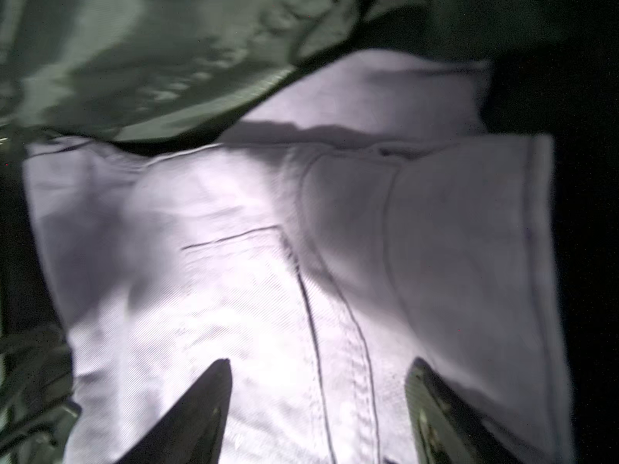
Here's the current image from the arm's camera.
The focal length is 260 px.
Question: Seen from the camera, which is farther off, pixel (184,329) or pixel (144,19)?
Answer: Pixel (184,329).

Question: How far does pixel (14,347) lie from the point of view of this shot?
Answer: 7.8 inches.

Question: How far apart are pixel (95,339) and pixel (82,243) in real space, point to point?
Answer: 3.0 inches.

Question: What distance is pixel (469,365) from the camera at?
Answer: 3.0 inches.

